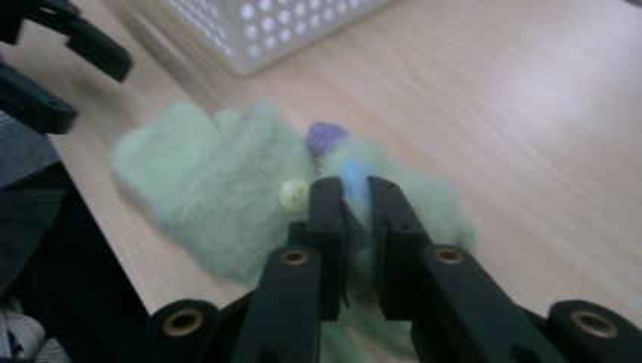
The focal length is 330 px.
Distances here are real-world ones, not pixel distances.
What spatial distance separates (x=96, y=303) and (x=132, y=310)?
1.08 inches

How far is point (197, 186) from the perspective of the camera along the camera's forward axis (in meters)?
0.156

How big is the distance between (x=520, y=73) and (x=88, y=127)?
0.338 m

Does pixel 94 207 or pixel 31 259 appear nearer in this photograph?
pixel 94 207

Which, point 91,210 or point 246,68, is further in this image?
point 246,68

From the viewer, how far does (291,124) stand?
239 mm

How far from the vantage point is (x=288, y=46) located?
0.267 meters

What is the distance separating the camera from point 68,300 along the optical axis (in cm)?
25.2

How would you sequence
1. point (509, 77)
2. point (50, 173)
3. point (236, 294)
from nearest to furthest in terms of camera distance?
point (236, 294) → point (509, 77) → point (50, 173)

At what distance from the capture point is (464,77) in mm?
266

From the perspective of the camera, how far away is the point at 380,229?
8.0 cm

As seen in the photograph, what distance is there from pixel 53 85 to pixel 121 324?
0.648 feet

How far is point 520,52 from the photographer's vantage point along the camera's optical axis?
0.284m

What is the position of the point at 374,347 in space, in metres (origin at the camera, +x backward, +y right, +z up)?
(-0.148, 0.025, -0.075)

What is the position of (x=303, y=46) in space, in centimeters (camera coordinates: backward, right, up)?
(-27.8, -1.4, 11.5)

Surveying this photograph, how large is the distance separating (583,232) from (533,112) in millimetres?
97

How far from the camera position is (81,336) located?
0.242 metres

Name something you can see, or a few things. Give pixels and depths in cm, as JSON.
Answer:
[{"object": "flat mitt", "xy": [220, 182], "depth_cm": 14.7}, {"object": "white perforated basket", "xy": [303, 29], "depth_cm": 26.5}]
